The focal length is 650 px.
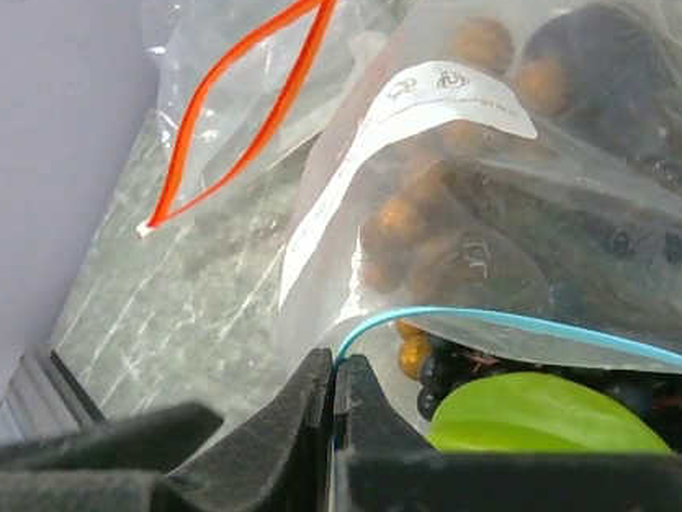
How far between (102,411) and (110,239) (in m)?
0.190

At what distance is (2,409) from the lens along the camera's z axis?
2.366ft

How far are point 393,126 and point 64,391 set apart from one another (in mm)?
551

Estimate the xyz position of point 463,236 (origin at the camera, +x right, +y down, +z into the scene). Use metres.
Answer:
(0.037, -0.006, 0.191)

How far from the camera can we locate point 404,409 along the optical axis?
32.1 cm

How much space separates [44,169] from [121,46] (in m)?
0.156

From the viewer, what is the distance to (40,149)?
2.257ft

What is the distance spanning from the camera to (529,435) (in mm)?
196

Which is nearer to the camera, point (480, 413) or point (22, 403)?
point (480, 413)

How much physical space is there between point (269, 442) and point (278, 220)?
0.385m

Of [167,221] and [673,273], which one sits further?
[167,221]

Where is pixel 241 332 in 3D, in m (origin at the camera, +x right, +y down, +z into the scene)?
(-0.071, 0.055, 0.457)

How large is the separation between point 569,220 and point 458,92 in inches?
2.13

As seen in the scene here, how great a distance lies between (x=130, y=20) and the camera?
0.710m

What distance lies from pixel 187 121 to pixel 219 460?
1.369ft

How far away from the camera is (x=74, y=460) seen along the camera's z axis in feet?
0.508

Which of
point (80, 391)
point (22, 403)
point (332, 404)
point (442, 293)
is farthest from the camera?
point (22, 403)

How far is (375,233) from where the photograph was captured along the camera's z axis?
191 mm

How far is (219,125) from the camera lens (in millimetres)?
502

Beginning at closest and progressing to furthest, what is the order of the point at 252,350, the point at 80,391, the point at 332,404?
1. the point at 332,404
2. the point at 252,350
3. the point at 80,391

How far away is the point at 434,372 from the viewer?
0.822ft

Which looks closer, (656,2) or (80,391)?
(656,2)

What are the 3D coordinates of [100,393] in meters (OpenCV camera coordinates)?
(-0.216, 0.124, 0.579)
